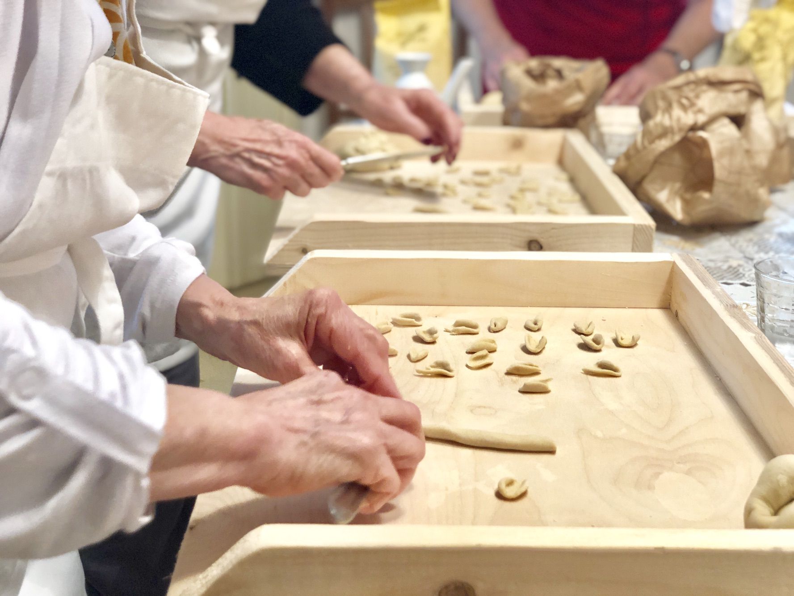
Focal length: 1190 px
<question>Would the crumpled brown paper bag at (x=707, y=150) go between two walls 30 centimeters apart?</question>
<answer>yes</answer>
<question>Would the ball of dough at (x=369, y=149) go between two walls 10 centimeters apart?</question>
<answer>yes</answer>
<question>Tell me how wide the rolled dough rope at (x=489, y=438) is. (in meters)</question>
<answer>0.012 meters</answer>
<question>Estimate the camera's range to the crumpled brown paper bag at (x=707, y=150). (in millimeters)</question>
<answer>1185 millimeters</answer>
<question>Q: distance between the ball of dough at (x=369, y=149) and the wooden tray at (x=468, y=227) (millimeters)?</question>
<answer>375 millimeters</answer>
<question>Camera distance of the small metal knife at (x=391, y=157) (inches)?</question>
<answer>53.9 inches</answer>
